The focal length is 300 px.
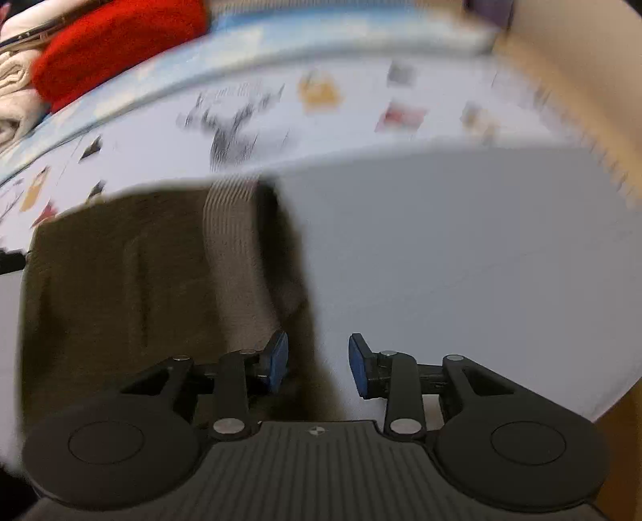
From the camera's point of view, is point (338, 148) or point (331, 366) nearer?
point (331, 366)

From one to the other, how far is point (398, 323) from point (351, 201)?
13.7 centimetres

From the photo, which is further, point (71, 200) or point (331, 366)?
point (71, 200)

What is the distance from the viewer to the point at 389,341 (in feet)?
0.763

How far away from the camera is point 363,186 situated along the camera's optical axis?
1.042ft

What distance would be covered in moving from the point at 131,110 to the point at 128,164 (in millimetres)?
225

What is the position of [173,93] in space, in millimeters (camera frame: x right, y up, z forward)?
(-300, 364, 494)

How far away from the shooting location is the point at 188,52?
0.591m

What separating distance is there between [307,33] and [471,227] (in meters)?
0.660

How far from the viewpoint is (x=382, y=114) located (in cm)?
38.9

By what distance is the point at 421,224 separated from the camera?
28.9 centimetres

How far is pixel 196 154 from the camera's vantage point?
1.224 ft

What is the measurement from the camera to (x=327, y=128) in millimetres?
377

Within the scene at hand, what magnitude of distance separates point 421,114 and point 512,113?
0.637 feet

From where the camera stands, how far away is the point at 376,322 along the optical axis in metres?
0.241

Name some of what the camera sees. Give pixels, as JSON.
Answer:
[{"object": "pants", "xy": [120, 289]}]

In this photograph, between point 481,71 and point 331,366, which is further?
point 481,71

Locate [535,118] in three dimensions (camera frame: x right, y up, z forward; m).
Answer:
(0.398, 0.278, 0.393)
